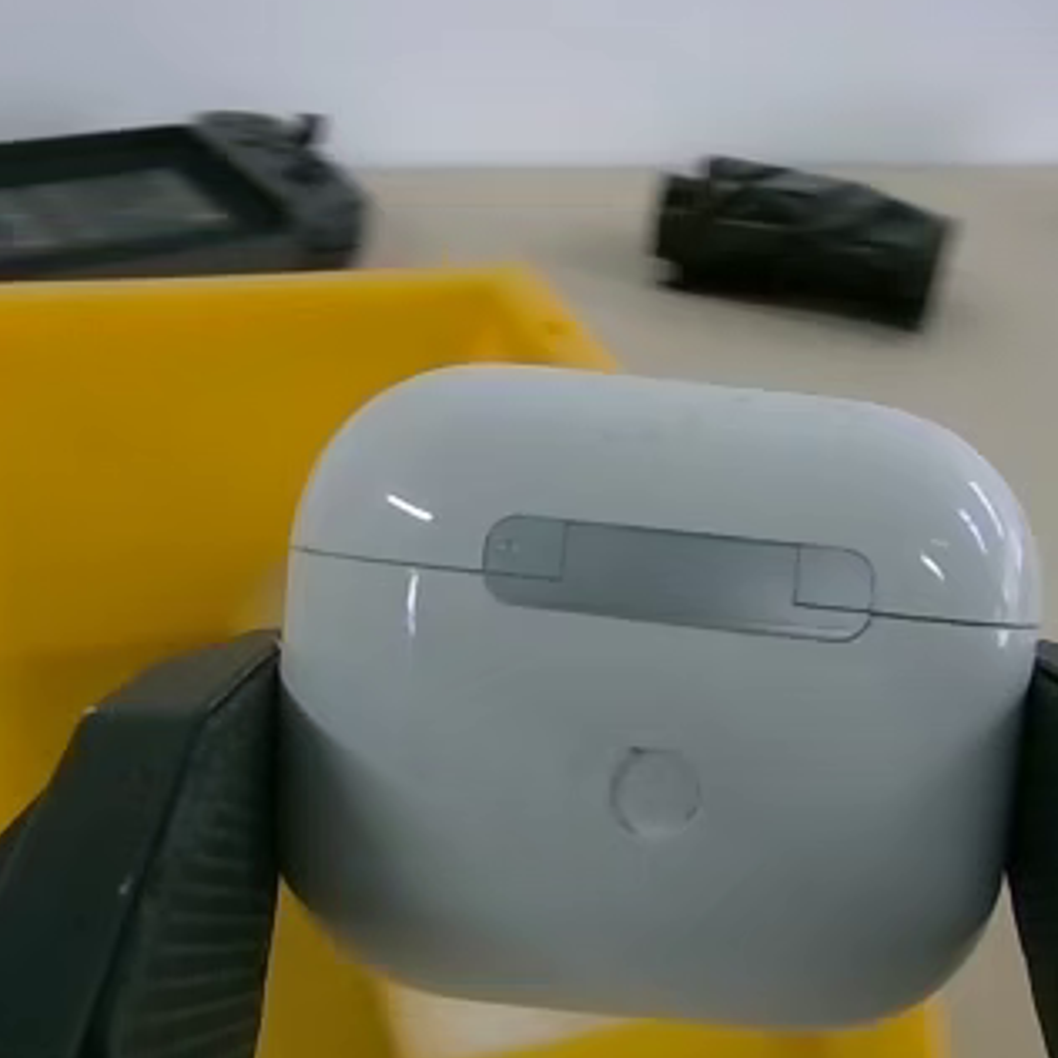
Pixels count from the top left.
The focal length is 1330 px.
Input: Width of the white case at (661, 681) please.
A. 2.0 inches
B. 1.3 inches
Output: A
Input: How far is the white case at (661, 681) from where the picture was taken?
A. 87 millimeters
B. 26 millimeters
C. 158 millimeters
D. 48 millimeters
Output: A
